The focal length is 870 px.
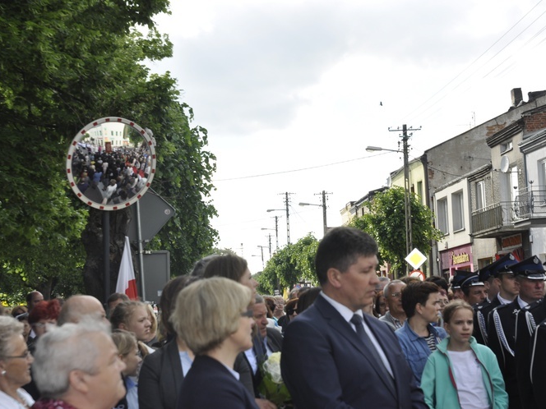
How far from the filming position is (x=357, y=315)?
4.74 m

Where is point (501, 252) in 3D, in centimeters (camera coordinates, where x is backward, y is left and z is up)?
(-3789, -995, -210)

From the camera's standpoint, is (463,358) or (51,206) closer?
(463,358)

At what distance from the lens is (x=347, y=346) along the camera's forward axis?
179 inches

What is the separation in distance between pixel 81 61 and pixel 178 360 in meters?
10.7

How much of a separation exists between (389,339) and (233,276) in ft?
3.22

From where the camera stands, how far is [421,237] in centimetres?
4098

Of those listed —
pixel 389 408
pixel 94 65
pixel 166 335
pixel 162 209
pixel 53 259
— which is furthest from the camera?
pixel 53 259

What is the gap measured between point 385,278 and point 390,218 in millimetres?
27531

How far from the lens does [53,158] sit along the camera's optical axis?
1552cm

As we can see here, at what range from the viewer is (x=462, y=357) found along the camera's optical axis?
7024 millimetres

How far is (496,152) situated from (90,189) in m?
31.8

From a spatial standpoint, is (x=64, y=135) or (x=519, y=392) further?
(x=64, y=135)

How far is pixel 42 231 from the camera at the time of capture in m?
16.7

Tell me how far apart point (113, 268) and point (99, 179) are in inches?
188

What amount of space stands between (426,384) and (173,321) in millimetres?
3391

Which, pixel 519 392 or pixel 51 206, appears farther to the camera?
pixel 51 206

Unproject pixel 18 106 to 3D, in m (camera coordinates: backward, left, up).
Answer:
(-15.66, 4.57, 1.76)

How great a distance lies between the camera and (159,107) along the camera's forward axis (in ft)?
50.8

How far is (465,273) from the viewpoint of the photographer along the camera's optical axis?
11.5 metres

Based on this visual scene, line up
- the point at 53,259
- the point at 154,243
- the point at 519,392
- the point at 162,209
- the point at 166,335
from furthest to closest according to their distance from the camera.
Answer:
the point at 53,259
the point at 154,243
the point at 162,209
the point at 519,392
the point at 166,335

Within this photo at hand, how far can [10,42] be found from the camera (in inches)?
536

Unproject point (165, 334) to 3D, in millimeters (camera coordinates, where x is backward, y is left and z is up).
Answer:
(-6393, 787, -956)
